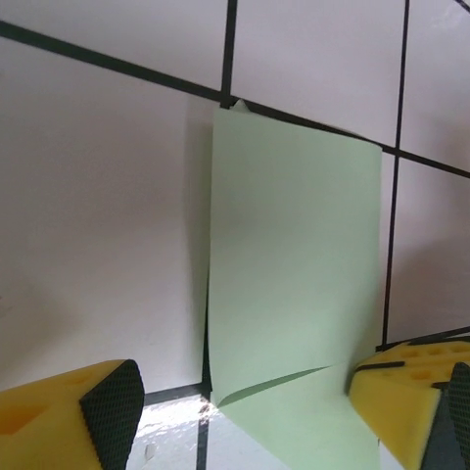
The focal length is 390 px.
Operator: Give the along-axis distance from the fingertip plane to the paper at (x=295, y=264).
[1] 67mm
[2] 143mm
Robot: 1
